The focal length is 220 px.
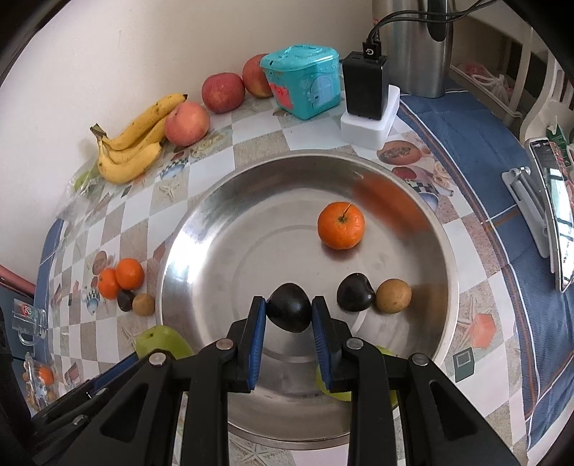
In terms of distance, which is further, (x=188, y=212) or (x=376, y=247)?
(x=188, y=212)

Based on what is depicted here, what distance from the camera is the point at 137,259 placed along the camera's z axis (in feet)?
0.76

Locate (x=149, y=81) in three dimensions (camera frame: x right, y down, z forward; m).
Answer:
(-0.264, -0.317, 0.271)

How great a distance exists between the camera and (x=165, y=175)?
275mm

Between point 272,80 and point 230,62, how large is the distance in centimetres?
17.9

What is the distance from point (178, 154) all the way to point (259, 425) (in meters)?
0.35

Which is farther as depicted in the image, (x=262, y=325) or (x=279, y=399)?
(x=279, y=399)

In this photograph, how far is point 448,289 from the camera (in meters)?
0.11

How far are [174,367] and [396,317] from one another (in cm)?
14.6

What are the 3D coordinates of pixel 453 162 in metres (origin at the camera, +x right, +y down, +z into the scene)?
(0.183, -0.091, 0.176)

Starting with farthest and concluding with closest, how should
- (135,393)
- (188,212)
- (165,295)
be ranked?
(188,212)
(165,295)
(135,393)

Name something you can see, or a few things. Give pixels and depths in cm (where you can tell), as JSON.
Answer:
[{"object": "dark round fruit", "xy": [290, 312], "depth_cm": 11.2}, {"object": "brown fruit", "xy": [394, 296], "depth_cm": 13.0}, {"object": "white block", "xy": [372, 132], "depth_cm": 18.9}, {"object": "bowl", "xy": [215, 251], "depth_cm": 20.0}, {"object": "stand", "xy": [532, 210]}, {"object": "steel flask", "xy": [413, 47]}]

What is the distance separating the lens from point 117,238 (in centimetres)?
25.9

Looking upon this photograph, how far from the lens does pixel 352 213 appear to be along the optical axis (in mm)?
153

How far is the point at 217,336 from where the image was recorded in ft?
0.56

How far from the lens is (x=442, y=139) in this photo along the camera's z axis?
191 mm

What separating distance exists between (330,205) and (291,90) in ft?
0.53

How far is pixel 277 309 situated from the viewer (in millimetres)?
114
